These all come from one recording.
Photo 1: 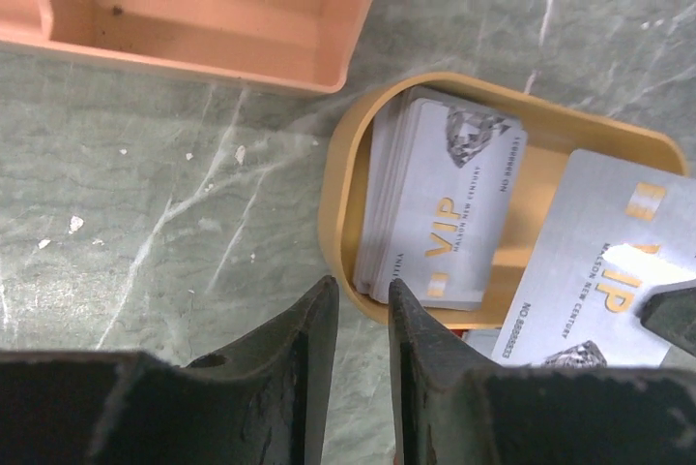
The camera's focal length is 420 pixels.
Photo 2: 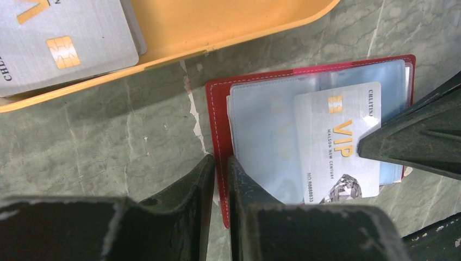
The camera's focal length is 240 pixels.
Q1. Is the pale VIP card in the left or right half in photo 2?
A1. Right

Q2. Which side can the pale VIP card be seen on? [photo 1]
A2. Right

